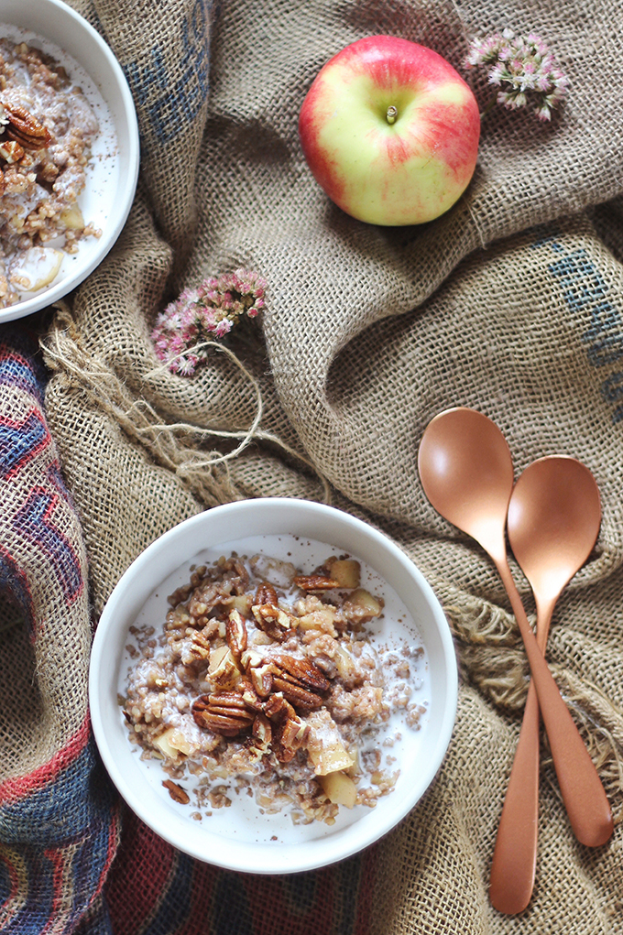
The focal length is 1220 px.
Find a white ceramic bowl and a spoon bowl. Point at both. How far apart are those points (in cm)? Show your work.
White ceramic bowl: pixel (232, 822), depth ≈ 45.9 cm
Spoon bowl: pixel (552, 523), depth ≈ 51.9 cm
Difference across the image ≈ 17.2 cm
Depth difference = 51.9 − 45.9 = 6.0 cm
Straight-line distance = √(difference across the image² + depth difference²) = √(17.2² + 6.0²) = 18.2 cm
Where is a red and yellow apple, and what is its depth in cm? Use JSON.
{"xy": [390, 131], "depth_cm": 48.8}
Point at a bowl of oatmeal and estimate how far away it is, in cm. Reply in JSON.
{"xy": [271, 685], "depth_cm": 44.4}
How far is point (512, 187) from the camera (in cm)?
50.7
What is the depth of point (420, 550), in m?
0.524
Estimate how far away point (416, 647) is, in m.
0.470
